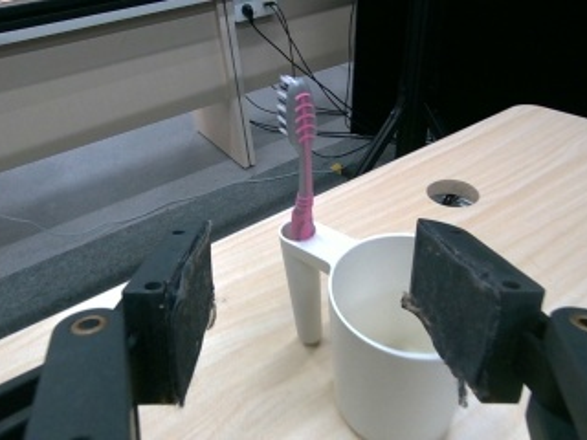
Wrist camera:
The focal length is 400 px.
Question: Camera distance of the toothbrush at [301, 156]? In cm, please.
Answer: Looks like 17.7 cm.

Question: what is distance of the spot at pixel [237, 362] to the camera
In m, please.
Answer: The depth is 0.269 m.

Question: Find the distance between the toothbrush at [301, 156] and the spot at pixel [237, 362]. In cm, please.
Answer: About 16.1 cm.

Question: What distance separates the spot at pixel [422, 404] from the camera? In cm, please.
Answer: About 17.9 cm.

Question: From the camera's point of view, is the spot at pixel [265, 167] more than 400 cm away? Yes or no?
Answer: No

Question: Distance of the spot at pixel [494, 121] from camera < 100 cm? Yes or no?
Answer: Yes

